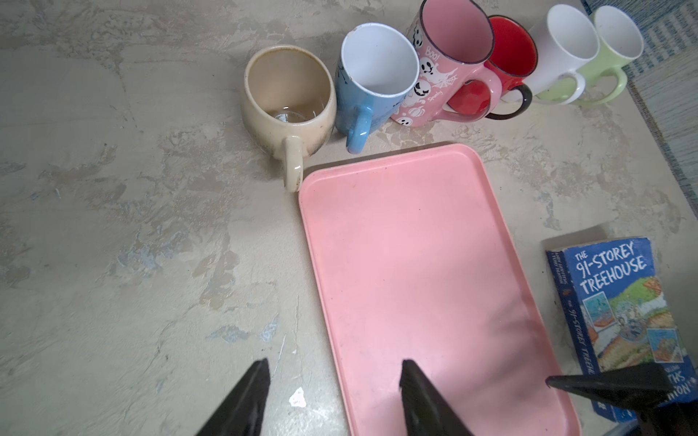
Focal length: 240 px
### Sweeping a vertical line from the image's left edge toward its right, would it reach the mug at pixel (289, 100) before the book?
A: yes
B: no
A

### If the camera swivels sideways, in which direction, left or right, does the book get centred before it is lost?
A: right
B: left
A

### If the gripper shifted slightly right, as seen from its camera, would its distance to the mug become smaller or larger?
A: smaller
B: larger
B

